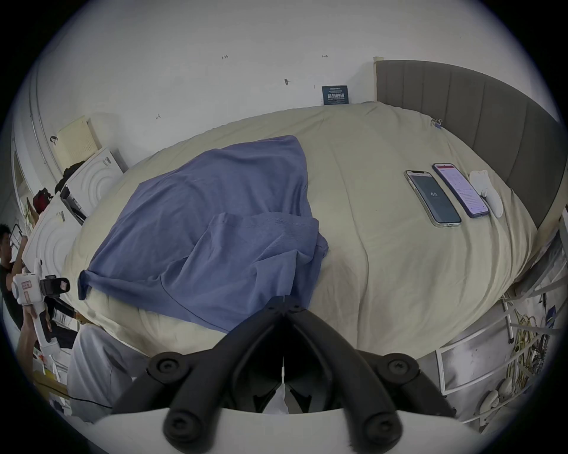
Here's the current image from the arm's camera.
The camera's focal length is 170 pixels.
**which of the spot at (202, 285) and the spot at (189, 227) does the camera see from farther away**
The spot at (189, 227) is farther.

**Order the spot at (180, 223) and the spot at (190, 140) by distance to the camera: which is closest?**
The spot at (180, 223), I think.

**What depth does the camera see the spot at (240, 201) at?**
27.8 centimeters from the camera.

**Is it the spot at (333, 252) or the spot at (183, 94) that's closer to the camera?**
The spot at (333, 252) is closer to the camera.

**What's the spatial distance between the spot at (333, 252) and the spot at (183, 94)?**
Just about 135.9 centimeters.

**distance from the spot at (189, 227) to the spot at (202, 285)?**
It comes to 11.9 centimeters.

